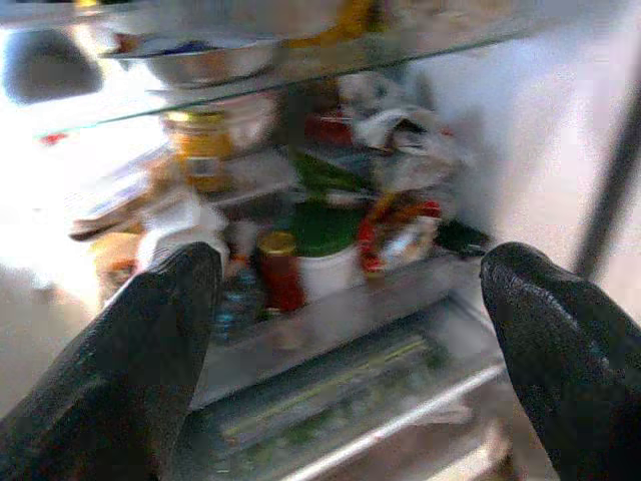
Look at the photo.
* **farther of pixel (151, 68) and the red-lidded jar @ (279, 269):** The red-lidded jar @ (279, 269).
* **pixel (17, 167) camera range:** 33 cm.
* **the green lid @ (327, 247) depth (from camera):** 47 cm.
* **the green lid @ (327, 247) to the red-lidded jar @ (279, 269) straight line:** 6 cm.
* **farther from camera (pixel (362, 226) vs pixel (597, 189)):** Pixel (362, 226).
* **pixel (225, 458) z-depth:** 46 cm.
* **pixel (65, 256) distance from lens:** 39 cm.
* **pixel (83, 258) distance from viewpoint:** 41 cm.
